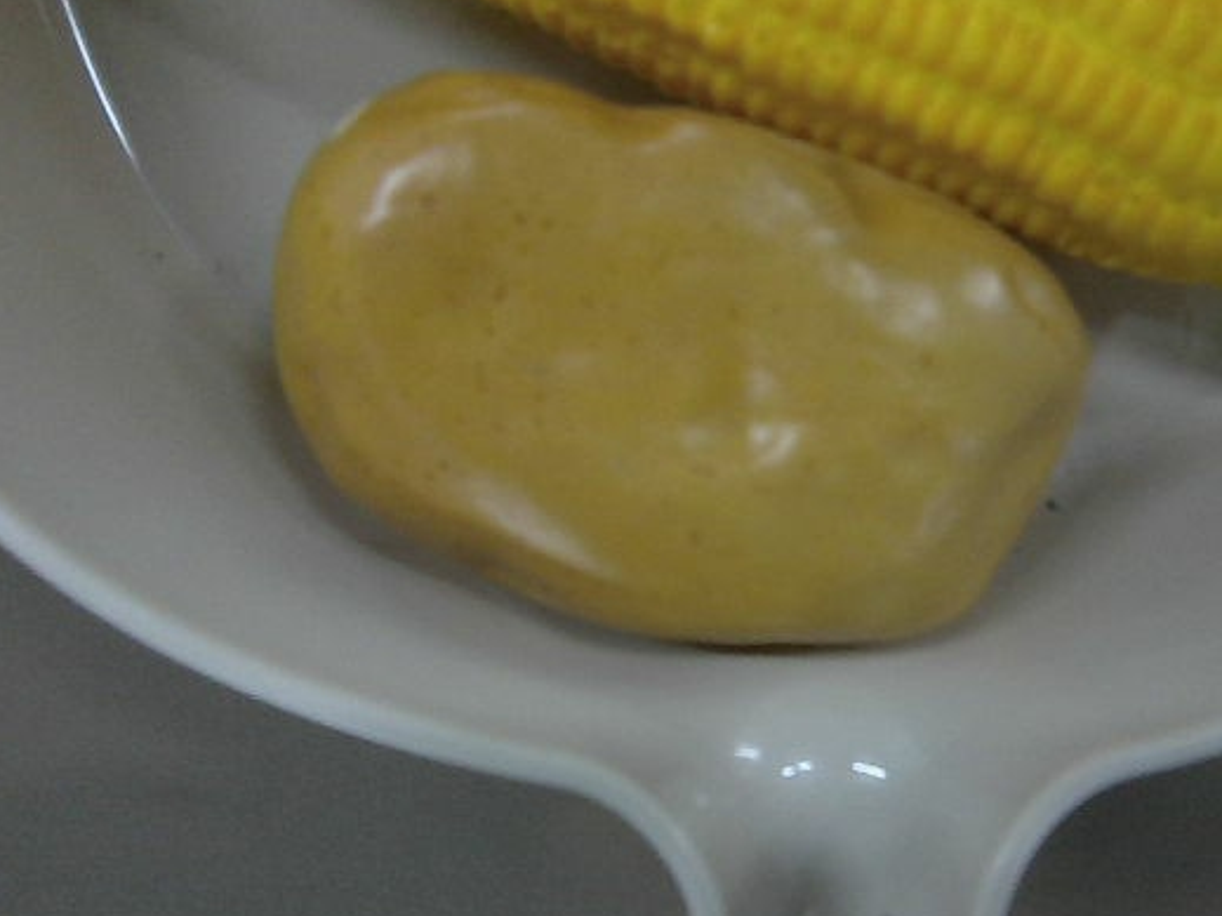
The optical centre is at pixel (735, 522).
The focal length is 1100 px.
Operator: Measured from the camera, what are the coordinates of the corn along x right, y forward, z up? Please use cm.
Robot: (4.4, 11.2, 4.2)
Operator: quick one: x, y, z of the potato from the camera in cm? axes x right, y forward, z up.
Robot: (-0.3, 11.6, 1.5)
